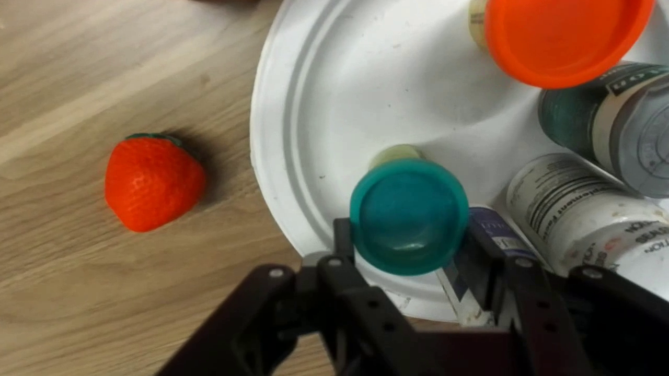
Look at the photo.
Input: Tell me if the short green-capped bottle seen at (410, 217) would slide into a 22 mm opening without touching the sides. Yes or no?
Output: No
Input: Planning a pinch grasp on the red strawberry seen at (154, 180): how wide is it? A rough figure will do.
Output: Something like 44 mm.
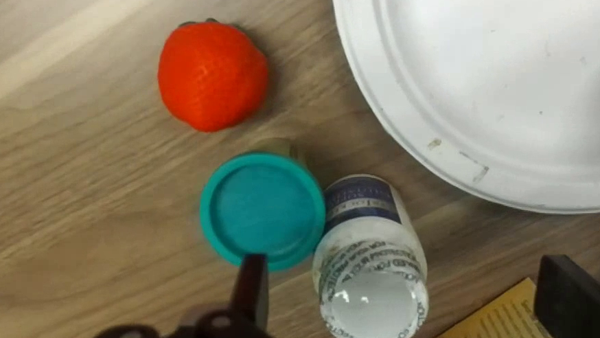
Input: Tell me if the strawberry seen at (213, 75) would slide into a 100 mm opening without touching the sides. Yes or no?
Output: Yes
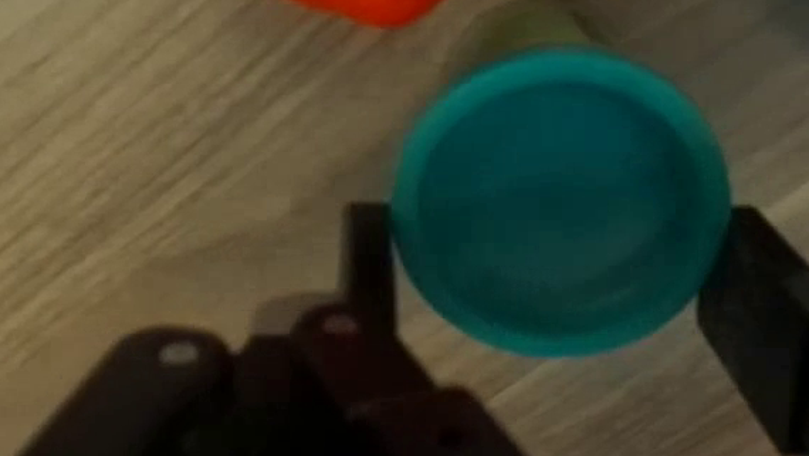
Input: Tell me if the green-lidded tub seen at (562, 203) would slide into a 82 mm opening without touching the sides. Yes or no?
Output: Yes
